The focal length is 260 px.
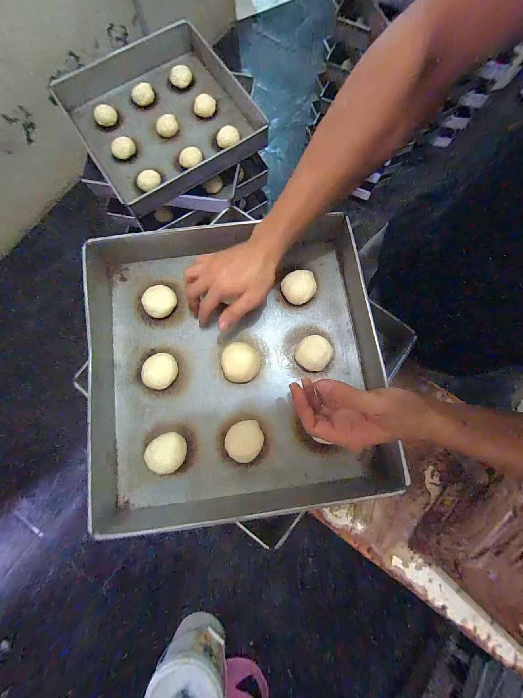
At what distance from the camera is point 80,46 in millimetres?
1253

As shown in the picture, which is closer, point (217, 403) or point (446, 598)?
point (217, 403)

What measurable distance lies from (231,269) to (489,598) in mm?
776

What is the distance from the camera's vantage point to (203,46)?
71.2 cm

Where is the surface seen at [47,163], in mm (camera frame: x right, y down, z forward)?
(-1168, -1010, 1421)

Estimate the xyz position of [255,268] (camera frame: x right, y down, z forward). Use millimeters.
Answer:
(-8, -109, 352)

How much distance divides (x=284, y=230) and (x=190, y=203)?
0.492 m

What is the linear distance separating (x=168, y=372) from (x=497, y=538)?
2.335ft

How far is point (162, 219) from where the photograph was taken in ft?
2.330

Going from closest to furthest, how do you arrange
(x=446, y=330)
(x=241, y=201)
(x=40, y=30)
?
(x=446, y=330) < (x=241, y=201) < (x=40, y=30)

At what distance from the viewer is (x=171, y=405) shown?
0.409m

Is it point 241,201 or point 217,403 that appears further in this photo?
point 241,201

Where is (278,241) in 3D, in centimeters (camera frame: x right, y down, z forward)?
(2.3, -14.1, 34.2)

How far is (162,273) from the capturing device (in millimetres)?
445

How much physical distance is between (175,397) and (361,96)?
17.25 inches

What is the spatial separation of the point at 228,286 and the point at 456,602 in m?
0.733

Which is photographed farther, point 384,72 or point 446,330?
point 446,330

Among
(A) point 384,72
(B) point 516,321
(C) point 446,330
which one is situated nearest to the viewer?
(A) point 384,72

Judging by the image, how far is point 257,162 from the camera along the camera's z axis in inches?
29.54

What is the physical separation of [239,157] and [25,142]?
1373 mm

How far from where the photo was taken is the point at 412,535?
0.535 meters

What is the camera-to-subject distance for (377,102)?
0.268 meters

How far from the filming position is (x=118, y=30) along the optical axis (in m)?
1.277
